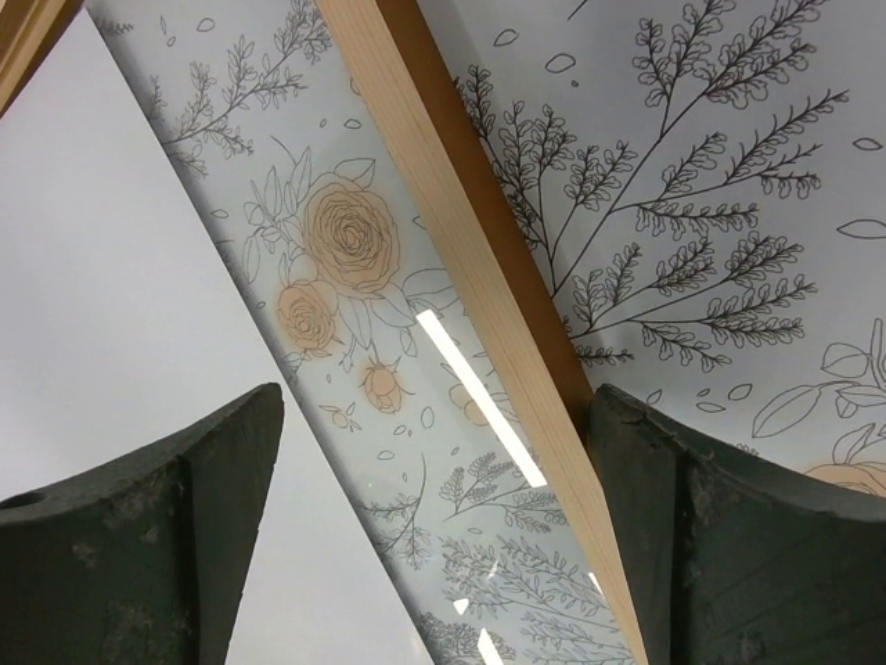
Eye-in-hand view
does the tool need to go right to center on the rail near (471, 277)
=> Yes.
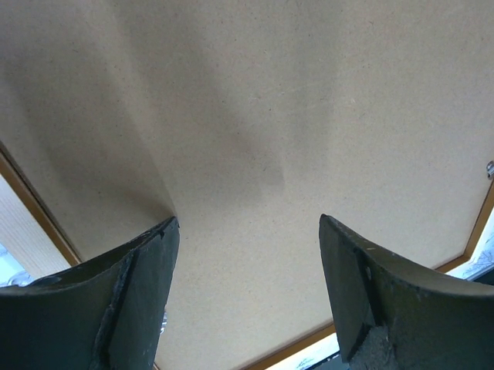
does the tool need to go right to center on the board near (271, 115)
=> Yes.
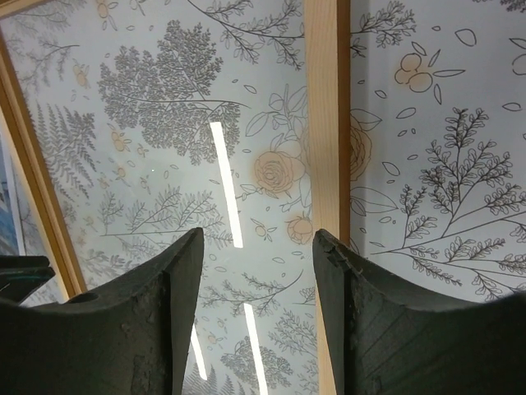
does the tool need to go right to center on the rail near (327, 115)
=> Yes.
